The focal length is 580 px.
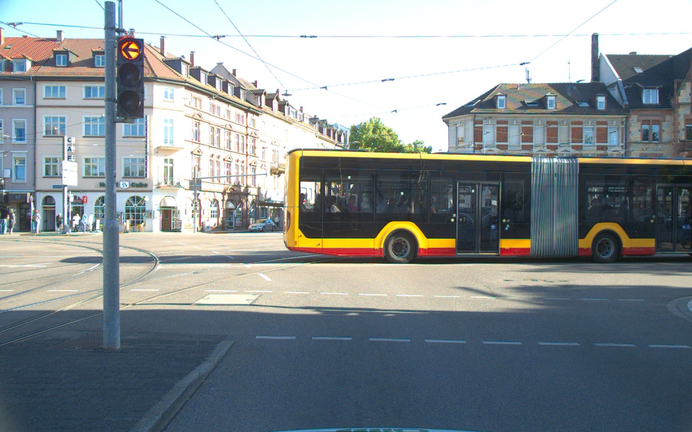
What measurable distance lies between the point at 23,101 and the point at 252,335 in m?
60.3

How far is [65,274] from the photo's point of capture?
13.6m

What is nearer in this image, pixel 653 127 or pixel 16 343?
pixel 16 343

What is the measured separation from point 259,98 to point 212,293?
6891cm

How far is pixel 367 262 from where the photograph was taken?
17.1m

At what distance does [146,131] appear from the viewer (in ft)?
187

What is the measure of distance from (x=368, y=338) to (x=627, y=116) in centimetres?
5860

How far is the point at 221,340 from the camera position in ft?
22.1

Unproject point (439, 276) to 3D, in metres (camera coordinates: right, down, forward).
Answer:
(2.10, 1.45, 13.88)

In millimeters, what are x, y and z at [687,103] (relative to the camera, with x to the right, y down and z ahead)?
(33254, -10277, 57679)

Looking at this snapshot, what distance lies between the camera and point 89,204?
187 ft

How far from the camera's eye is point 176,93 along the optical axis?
58354mm

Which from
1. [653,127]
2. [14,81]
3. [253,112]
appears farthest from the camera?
[253,112]

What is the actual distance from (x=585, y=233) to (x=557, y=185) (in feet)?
5.61

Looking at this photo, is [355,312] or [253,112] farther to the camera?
[253,112]

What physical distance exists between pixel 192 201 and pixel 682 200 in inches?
1960

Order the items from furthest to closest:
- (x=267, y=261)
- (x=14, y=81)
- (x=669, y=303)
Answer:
1. (x=14, y=81)
2. (x=267, y=261)
3. (x=669, y=303)

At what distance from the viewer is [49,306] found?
8.96 meters

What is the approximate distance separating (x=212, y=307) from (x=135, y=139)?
52.7m

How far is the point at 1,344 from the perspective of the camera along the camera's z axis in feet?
21.1

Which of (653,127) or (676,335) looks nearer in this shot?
(676,335)

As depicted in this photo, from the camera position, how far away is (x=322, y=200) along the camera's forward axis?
17121 mm

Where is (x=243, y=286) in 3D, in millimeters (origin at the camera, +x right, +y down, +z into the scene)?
(-2131, 1377, 11406)
